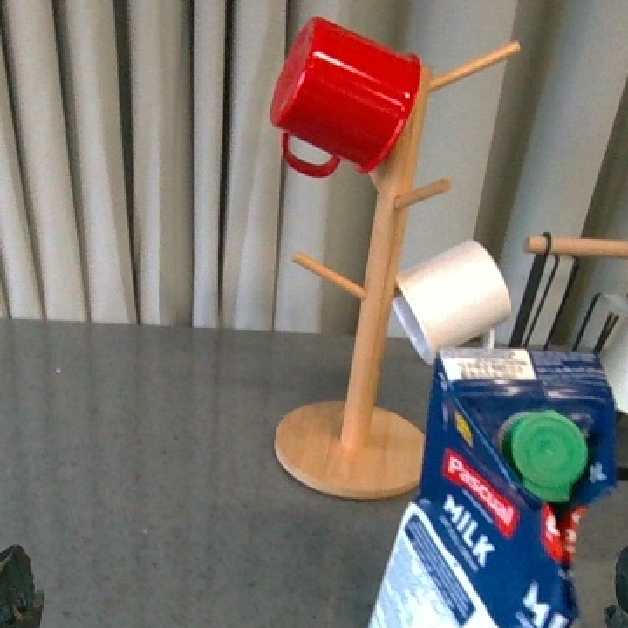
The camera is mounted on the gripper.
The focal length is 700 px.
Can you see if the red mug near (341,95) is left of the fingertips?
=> no
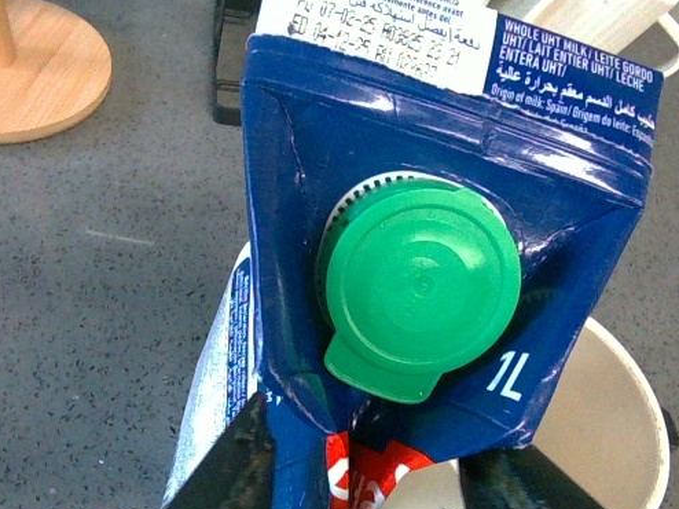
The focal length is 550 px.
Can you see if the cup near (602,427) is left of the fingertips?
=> no
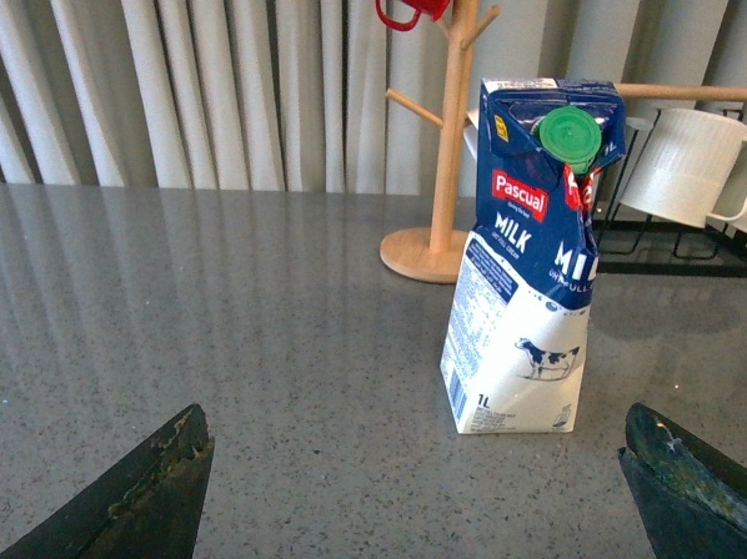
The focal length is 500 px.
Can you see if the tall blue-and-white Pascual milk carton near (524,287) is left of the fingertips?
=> no
